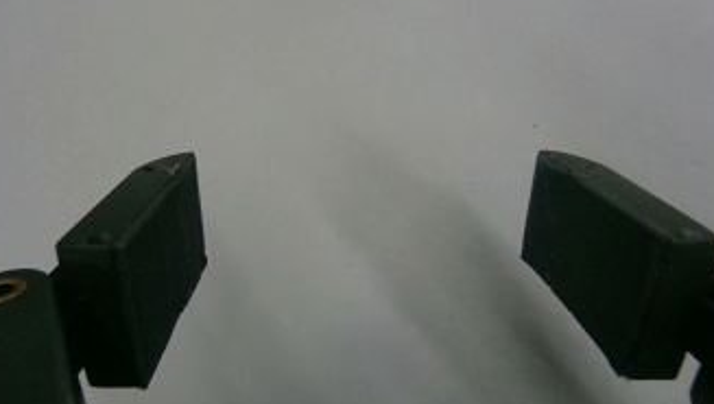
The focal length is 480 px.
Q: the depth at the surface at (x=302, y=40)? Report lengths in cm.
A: 17.0 cm.
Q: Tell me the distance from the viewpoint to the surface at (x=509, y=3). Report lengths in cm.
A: 15.7 cm.
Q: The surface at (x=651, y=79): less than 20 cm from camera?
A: Yes.
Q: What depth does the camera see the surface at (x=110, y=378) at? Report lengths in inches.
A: 2.9 in.
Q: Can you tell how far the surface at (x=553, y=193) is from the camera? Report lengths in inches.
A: 3.6 in.
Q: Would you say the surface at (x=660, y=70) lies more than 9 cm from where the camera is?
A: Yes.
